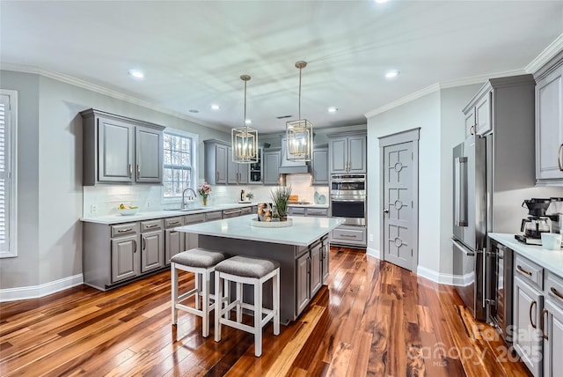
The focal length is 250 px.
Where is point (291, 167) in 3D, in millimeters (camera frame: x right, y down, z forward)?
(239, -489, 6016)

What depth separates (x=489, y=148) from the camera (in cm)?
233

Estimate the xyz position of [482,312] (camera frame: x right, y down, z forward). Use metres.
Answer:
(1.93, 1.19, 2.45)

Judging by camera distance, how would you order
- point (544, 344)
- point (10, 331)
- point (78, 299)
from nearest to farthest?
point (544, 344)
point (10, 331)
point (78, 299)

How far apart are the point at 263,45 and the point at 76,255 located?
3.57 metres

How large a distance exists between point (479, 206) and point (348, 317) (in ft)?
5.41

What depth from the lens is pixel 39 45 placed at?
8.30ft

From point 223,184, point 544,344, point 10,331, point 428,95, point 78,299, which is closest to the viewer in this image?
point 544,344

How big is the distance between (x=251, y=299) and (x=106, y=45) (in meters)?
2.94

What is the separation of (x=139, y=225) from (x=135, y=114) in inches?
73.6

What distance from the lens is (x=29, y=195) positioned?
9.94ft

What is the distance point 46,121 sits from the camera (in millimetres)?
3119

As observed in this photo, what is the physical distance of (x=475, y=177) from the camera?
7.84 feet

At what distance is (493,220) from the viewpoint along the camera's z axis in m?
2.31

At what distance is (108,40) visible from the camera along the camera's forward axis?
2.45 meters

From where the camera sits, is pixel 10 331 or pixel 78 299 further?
pixel 78 299

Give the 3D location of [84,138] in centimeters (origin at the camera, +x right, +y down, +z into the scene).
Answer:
(-269, -68, 347)

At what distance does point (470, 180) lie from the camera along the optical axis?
2.48 meters

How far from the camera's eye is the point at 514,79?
2211 millimetres

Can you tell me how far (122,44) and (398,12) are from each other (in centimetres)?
255

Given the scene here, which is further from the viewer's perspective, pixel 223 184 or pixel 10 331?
pixel 223 184

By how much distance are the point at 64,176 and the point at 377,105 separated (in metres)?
4.79

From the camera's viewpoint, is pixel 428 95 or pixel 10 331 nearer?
pixel 10 331
